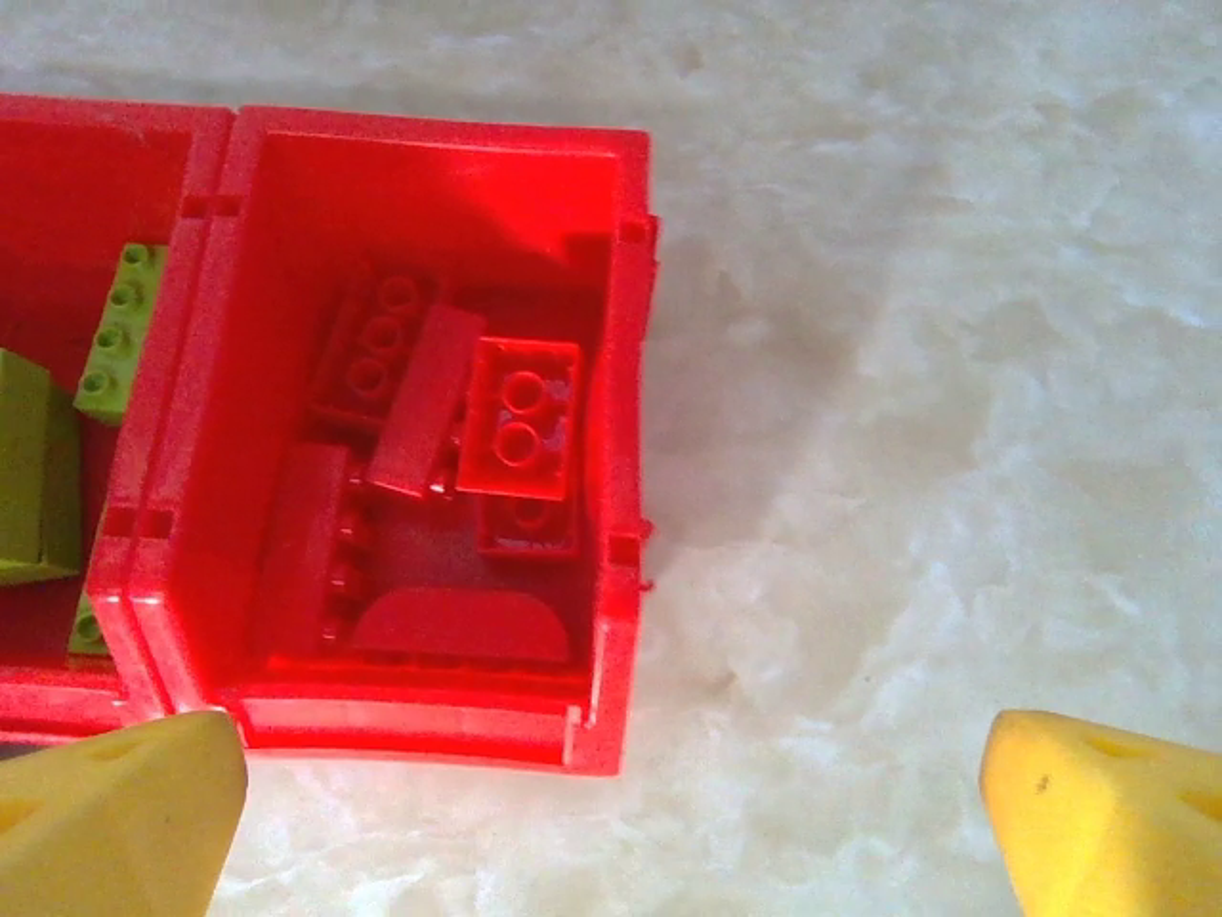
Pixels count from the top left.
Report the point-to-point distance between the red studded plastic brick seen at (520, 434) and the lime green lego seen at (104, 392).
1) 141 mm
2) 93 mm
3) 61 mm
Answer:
1
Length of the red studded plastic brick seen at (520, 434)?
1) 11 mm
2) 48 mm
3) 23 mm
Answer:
2
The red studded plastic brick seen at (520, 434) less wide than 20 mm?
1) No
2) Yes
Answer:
1
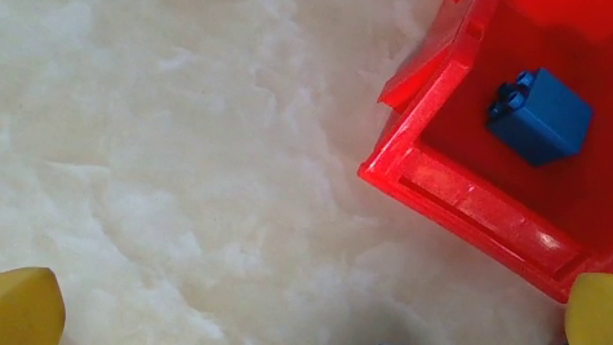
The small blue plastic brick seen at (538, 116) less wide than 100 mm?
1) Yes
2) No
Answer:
1
